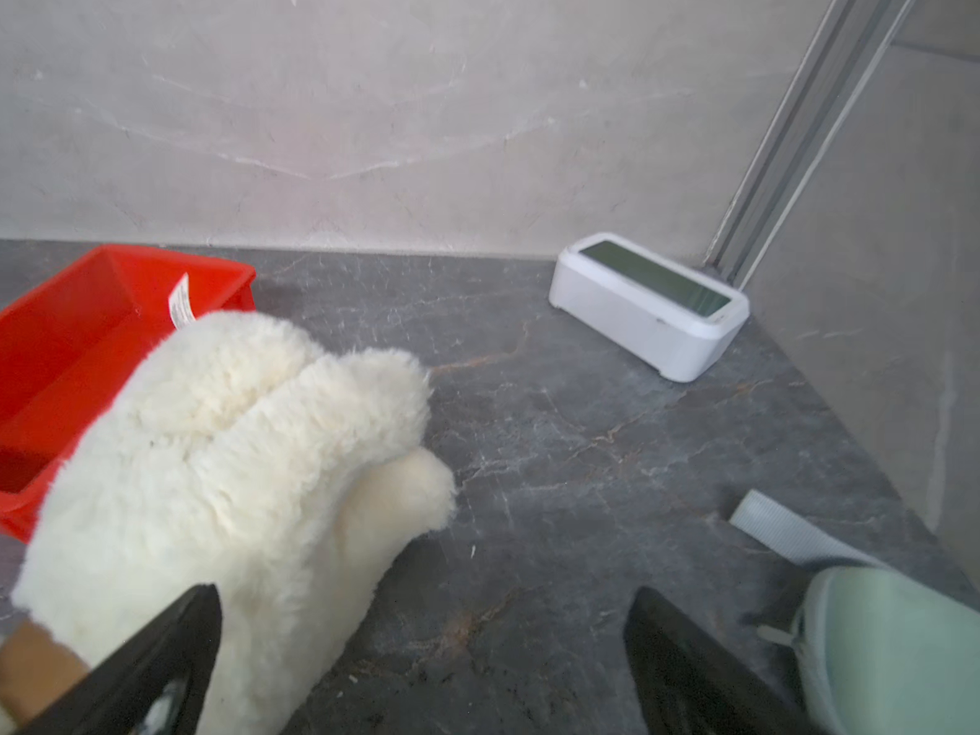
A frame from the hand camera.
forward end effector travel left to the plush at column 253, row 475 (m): 0.04
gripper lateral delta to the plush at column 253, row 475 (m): 0.05 left
